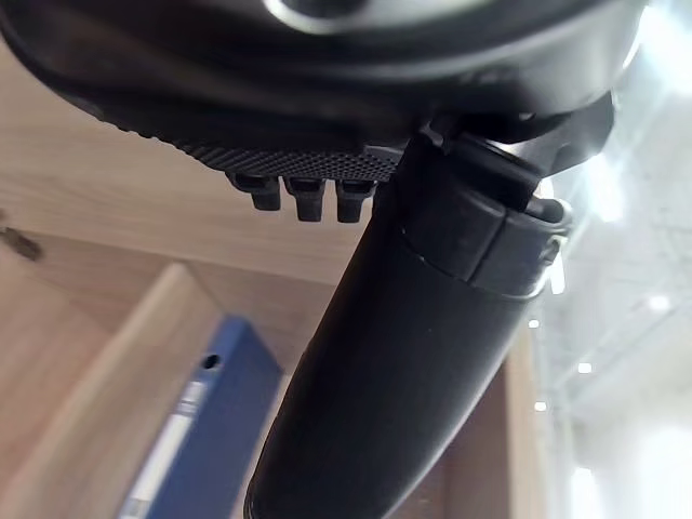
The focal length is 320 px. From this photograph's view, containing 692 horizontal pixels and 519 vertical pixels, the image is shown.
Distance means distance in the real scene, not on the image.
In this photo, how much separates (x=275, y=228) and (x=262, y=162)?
0.24 metres

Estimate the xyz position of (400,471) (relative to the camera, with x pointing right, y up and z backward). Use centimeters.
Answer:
(0.8, -3.8, -6.2)

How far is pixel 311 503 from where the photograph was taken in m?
0.07

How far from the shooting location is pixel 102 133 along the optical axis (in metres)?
0.31

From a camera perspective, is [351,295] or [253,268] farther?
[253,268]

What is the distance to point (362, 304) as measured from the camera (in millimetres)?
57

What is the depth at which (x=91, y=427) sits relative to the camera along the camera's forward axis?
1.088 feet

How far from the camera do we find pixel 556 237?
0.05 m

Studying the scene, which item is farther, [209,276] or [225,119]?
[209,276]

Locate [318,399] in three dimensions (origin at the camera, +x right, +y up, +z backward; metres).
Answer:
(-0.008, -0.023, -0.061)

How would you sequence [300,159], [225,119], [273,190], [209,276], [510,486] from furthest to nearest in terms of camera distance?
[209,276], [510,486], [273,190], [300,159], [225,119]

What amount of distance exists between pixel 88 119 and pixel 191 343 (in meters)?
0.28

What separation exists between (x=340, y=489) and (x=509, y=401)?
226 mm

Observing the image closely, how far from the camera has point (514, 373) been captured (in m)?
0.26

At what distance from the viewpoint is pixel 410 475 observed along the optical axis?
62mm

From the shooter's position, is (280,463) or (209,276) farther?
(209,276)

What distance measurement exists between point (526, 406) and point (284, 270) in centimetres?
26.5

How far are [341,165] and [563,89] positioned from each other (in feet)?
0.20

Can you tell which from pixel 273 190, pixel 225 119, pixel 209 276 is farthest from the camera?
pixel 209 276

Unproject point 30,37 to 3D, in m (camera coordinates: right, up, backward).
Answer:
(-0.039, 0.029, -0.037)

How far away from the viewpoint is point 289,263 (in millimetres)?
355

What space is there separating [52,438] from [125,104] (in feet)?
1.29

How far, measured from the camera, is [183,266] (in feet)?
1.34
